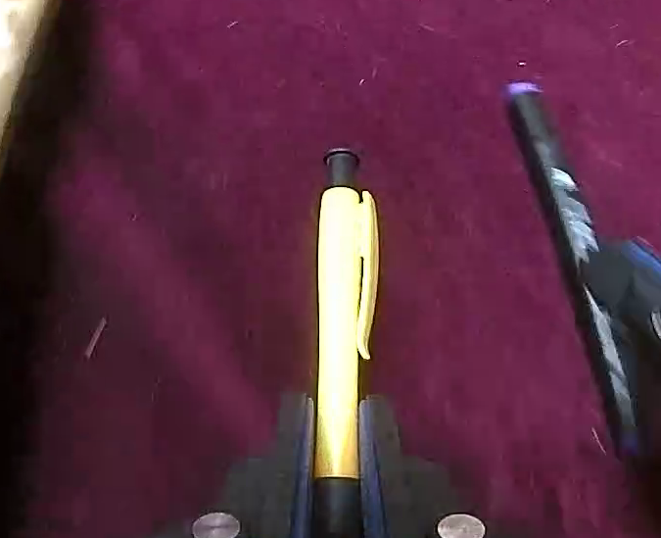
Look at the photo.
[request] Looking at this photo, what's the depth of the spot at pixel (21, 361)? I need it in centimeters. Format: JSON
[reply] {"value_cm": 14.1}
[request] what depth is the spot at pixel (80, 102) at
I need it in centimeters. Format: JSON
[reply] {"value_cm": 17.2}
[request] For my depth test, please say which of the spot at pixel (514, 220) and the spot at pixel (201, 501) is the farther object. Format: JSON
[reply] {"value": "spot at pixel (514, 220)"}
